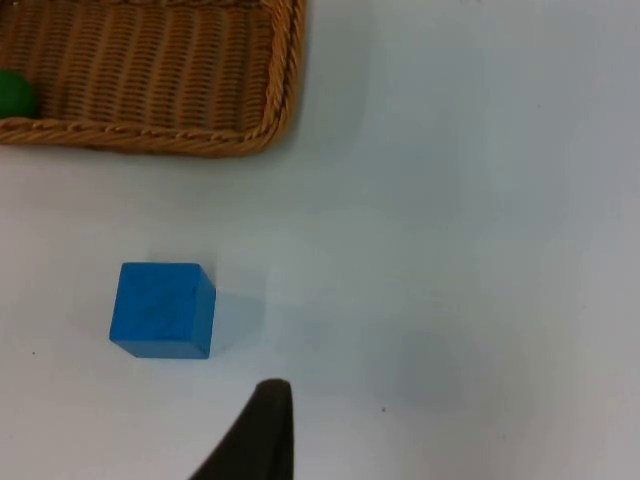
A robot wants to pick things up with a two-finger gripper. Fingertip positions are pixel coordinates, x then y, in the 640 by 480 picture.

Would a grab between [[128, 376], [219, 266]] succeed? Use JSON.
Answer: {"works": true}

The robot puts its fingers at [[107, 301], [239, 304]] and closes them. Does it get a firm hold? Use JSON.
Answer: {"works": true}

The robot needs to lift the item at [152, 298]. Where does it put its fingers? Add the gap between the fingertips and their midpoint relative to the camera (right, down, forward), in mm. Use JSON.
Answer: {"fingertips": [[172, 260], [172, 377]], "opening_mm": 79, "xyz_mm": [-95, 38, 395]}

